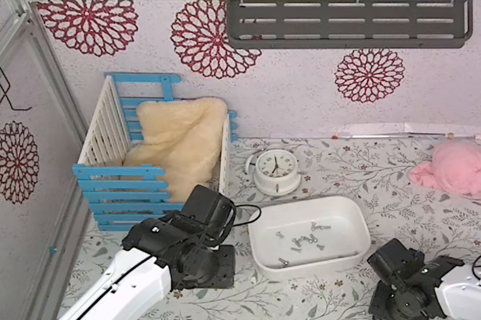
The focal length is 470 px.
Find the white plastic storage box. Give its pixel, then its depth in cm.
(289, 238), 104.2 cm
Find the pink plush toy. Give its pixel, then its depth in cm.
(461, 166), 107.3 cm
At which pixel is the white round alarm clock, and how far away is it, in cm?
(273, 171), 111.5 cm
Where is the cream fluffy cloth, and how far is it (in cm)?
(184, 137), 111.1 cm
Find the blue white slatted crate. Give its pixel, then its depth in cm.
(115, 192), 110.4 cm
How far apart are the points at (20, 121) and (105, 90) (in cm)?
18.2
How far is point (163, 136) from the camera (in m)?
1.164
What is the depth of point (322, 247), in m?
1.034
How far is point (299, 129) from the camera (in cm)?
126.8
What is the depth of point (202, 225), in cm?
62.1
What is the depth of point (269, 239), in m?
1.041
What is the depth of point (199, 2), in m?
1.000
